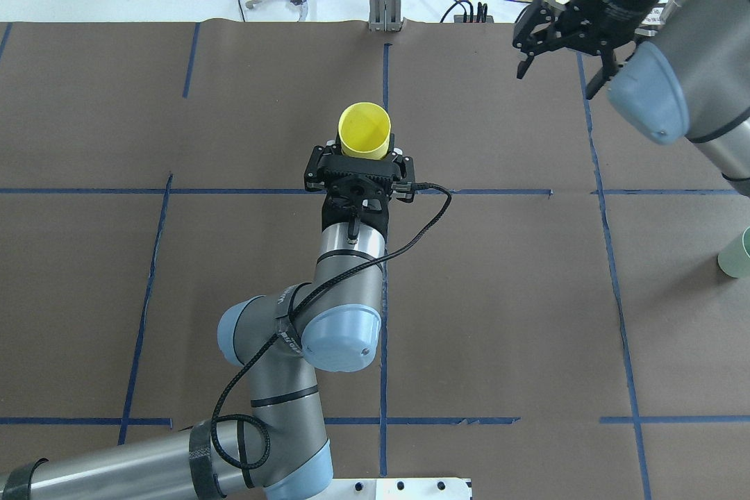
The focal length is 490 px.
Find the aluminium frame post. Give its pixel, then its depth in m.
(385, 15), 0.990 m
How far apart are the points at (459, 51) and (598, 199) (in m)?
0.423
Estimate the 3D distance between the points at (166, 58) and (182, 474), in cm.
84.3
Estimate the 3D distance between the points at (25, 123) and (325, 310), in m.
0.853
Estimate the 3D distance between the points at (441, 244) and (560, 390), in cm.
31.0
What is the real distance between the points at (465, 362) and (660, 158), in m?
0.548
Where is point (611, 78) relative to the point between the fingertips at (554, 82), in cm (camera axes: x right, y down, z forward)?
5.4, 0.7, -3.7
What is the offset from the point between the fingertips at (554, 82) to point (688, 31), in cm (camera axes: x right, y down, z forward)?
2.2, 4.4, -24.1
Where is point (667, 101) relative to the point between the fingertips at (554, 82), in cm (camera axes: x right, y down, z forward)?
1.1, 9.3, -23.0
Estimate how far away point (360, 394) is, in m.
0.768
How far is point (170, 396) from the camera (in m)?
0.764
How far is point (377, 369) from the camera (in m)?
0.783
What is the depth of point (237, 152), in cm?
92.6
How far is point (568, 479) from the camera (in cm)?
73.3
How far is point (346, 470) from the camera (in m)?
0.733
